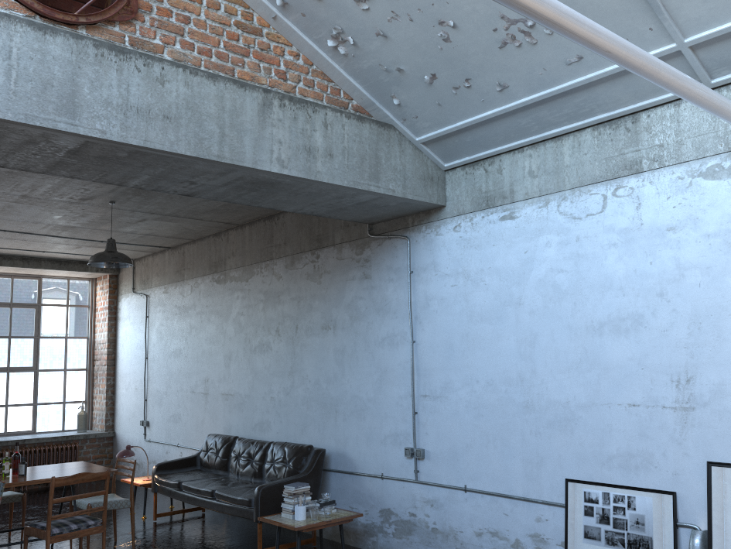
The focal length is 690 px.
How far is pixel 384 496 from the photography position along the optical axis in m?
7.02

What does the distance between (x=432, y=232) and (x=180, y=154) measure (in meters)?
2.75

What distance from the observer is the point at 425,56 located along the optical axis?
5401 millimetres

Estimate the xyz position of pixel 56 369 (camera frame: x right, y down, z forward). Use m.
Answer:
(-5.70, 1.76, 12.78)

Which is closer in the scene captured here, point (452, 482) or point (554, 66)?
point (554, 66)

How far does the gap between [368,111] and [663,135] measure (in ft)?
8.26

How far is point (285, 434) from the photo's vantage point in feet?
27.6

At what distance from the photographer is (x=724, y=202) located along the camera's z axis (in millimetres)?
4650

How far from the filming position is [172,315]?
11.0m

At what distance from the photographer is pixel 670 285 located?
4898 millimetres

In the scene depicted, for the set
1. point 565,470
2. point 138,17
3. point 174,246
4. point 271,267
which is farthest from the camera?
point 174,246

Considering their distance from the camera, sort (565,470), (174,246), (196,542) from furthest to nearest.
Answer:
(174,246), (196,542), (565,470)

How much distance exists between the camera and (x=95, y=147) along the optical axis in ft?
15.4

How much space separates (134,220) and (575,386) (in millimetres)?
6246

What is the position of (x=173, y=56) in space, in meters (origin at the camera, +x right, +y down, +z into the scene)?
(-1.40, -1.59, 5.03)

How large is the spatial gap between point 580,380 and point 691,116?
2132 mm

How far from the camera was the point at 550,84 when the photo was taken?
524 cm

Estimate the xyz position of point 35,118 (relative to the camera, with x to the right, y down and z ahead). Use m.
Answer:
(-2.02, -0.95, 4.25)

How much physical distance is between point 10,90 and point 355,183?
8.86ft

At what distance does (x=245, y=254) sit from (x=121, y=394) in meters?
4.69

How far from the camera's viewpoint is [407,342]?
6.91 metres

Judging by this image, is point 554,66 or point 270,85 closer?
point 554,66

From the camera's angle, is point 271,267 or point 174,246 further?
point 174,246
